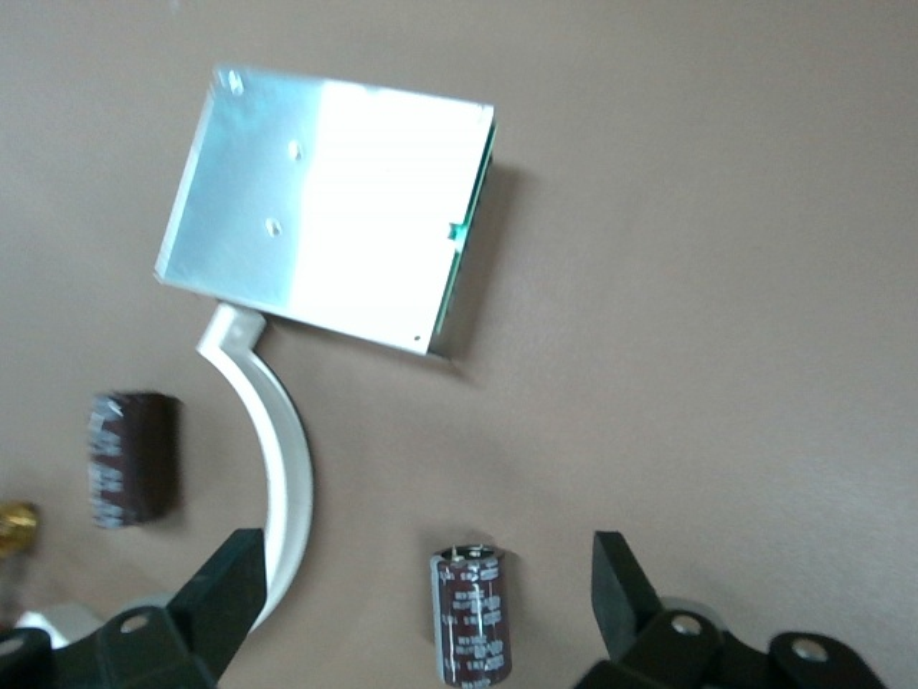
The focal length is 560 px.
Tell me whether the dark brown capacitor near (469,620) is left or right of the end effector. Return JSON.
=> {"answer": "right"}
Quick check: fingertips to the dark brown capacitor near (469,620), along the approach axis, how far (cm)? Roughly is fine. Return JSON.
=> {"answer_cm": 4}
